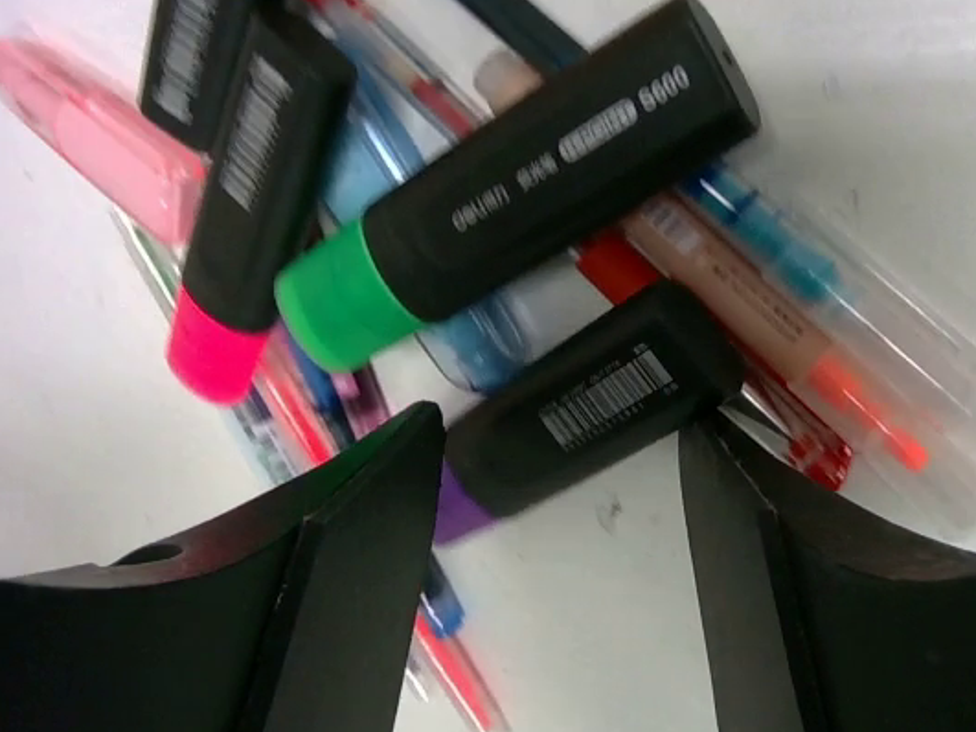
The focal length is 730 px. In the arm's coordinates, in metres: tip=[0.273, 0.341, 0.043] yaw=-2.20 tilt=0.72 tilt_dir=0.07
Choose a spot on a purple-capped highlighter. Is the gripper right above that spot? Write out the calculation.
Purple-capped highlighter: at (592, 398)
Where the gripper would land: (560, 413)
Error right in the picture ~ 0.013 m
Error up in the picture ~ 0.011 m
Picture right, in the arm's axes = (cos(yaw), sin(yaw)) = (cos(-2.20), sin(-2.20)) = (-0.589, -0.808)
Picture up, in the arm's axes = (-sin(yaw), cos(yaw)) = (0.808, -0.589)
Move = error right * picture right + error up * picture up = 0.013 * (-0.589, -0.808) + 0.011 * (0.808, -0.589) = (0.001, -0.017) m
Target = tip + move = (0.273, 0.341) + (0.001, -0.017) = (0.274, 0.324) m
Length of the move = sqrt(0.001**2 + (-0.017)**2) = 0.017 m
Lined up (within 0.02 m)? 0.017 < 0.02, so yes
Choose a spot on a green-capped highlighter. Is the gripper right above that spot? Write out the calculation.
Green-capped highlighter: at (528, 195)
Where the gripper would land: (560, 413)
Error right in the picture ~ 0.003 m
Error up in the picture ~ 0.047 m
Picture right, in the arm's axes = (cos(yaw), sin(yaw)) = (cos(-2.20), sin(-2.20)) = (-0.589, -0.808)
Picture up, in the arm's axes = (-sin(yaw), cos(yaw)) = (0.808, -0.589)
Move = error right * picture right + error up * picture up = 0.003 * (-0.589, -0.808) + 0.047 * (0.808, -0.589) = (0.036, -0.030) m
Target = tip + move = (0.273, 0.341) + (0.036, -0.030) = (0.309, 0.311) m
Length of the move = sqrt(0.036**2 + (-0.030)**2) = 0.047 m
Lined up (within 0.02 m)? 0.047 >= 0.02, so no
